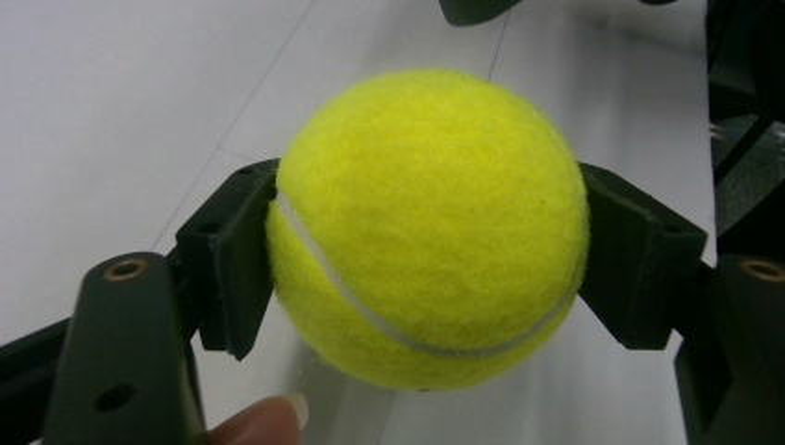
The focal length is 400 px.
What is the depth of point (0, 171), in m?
0.140
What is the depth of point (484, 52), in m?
0.197
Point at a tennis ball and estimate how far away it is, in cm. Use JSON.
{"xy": [428, 217], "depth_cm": 7.3}
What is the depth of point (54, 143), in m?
0.147
